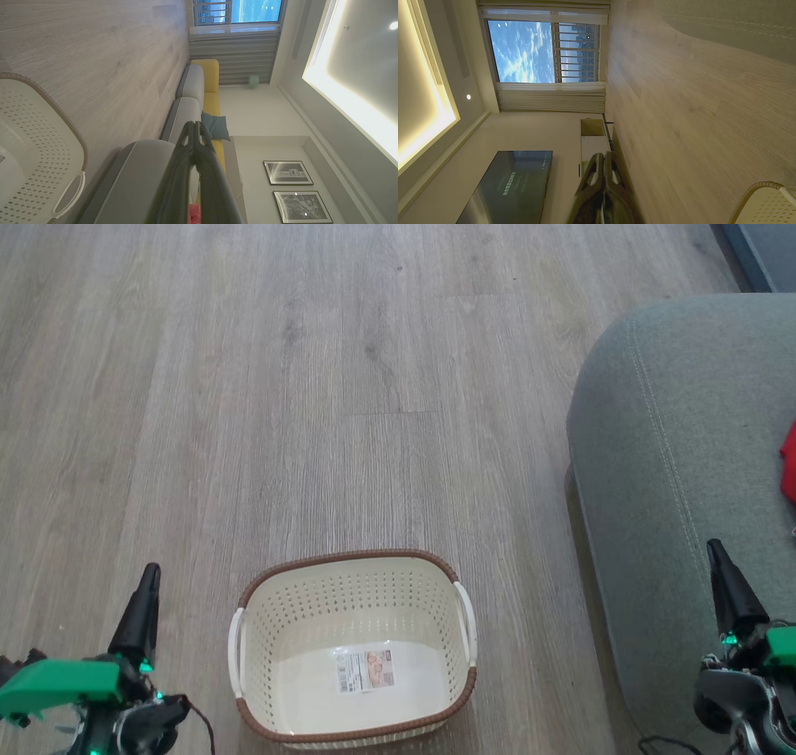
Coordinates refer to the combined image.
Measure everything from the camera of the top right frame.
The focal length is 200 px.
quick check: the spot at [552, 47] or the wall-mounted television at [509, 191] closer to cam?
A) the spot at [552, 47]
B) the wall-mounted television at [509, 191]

B) the wall-mounted television at [509, 191]

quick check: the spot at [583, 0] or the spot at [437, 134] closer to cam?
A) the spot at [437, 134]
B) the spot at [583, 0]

A) the spot at [437, 134]

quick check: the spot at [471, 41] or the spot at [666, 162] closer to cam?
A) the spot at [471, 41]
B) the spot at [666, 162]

B) the spot at [666, 162]

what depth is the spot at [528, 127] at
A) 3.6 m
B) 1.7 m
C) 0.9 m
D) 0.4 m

A) 3.6 m

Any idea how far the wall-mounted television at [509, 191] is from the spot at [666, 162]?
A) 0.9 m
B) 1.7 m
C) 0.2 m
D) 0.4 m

B) 1.7 m

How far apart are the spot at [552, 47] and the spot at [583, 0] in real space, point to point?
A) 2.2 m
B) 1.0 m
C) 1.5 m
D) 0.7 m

B) 1.0 m

